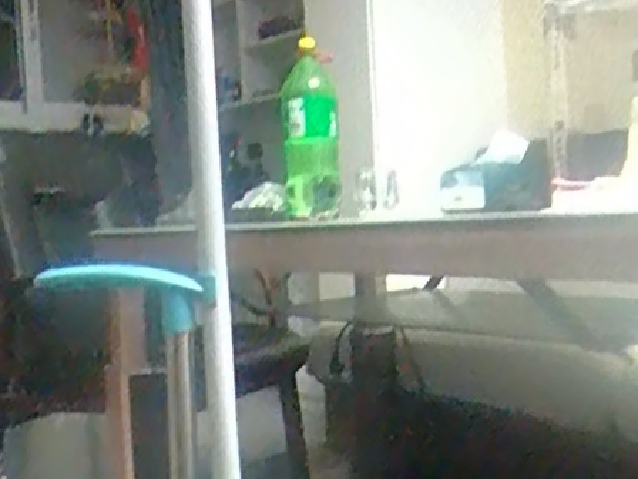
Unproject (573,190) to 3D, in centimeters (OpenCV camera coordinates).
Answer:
(24.7, -4.8, 81.8)

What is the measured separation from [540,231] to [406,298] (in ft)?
3.364

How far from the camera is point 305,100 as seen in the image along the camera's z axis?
4.896ft

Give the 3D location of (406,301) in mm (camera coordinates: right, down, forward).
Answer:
(189, 134, 1828)

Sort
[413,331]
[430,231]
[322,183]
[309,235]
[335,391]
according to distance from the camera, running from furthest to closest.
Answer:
[335,391]
[413,331]
[322,183]
[309,235]
[430,231]

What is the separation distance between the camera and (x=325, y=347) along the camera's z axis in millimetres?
2164

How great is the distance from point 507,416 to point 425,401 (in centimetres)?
23.6

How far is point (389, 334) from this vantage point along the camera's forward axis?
196.7 cm

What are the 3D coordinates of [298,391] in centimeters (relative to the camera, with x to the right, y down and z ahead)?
(-5.6, 41.2, 230.8)

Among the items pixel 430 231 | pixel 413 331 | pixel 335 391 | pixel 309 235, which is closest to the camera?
pixel 430 231

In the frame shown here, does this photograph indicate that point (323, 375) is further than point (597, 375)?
Yes

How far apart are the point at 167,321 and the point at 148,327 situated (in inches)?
0.70

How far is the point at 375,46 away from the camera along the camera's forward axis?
2.415 m

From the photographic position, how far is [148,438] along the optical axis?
599 mm

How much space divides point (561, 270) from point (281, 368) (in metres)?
1.597

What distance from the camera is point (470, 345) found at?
175.7 centimetres

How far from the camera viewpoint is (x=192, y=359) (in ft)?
1.889

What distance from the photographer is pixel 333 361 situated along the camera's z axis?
7.087ft

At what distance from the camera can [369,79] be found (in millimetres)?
2389

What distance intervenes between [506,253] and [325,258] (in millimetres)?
367

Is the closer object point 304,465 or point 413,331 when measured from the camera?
point 413,331

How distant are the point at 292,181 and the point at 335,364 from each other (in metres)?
0.787

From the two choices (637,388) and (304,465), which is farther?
(304,465)
